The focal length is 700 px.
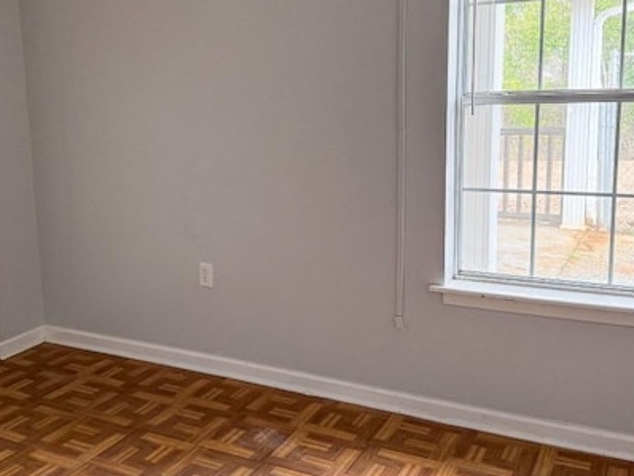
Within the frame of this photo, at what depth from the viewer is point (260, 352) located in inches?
130

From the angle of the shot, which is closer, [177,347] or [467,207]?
[467,207]

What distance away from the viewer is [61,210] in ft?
12.0

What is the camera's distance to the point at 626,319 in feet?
8.43

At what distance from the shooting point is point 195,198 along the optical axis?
3288mm

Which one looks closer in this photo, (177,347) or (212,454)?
(212,454)

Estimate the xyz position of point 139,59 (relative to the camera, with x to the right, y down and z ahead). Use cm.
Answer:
(-85, -86, 326)

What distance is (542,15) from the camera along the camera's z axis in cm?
260

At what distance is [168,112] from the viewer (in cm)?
325

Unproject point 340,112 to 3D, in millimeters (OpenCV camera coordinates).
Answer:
(94, -525, 2883)

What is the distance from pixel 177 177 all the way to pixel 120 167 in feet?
1.17

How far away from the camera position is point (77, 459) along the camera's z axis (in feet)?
8.67

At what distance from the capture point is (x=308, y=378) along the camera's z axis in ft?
10.5

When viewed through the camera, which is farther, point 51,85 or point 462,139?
point 51,85

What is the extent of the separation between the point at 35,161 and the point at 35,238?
0.42 metres

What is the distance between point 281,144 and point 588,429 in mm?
1654

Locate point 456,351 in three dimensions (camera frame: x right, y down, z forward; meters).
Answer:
(0.56, 0.46, 2.88)

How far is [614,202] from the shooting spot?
8.58ft

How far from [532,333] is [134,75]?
6.99 ft

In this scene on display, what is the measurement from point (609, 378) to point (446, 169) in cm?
97

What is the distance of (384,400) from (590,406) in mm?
809
